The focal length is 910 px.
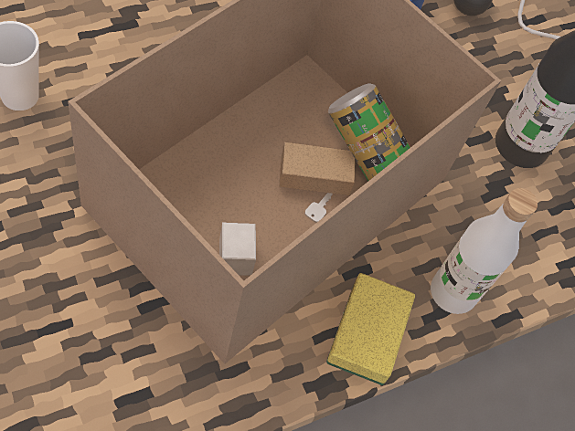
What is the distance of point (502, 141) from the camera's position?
1.20 meters

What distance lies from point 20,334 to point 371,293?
0.40m

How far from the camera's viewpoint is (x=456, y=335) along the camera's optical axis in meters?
1.08

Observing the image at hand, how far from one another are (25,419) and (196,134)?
15.89 inches

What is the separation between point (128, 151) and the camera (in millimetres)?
1061

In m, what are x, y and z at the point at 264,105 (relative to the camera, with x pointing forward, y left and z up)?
(1.189, 0.030, 0.145)

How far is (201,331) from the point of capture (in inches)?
40.03

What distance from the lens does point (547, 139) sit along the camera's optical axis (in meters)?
1.14

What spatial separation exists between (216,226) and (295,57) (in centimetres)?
27.4

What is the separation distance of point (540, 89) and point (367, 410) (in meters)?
0.85

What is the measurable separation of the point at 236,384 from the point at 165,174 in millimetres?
278

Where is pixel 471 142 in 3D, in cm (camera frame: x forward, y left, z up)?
(121.1, -24.6, 9.7)

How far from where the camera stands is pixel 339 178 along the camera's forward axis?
1.11 meters

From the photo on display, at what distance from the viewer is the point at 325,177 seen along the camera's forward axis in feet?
3.63

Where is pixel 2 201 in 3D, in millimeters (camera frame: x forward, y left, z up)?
(1077, 338, 17)

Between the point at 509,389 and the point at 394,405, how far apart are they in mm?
240

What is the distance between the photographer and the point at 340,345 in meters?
1.01

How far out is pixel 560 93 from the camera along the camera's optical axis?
3.480ft
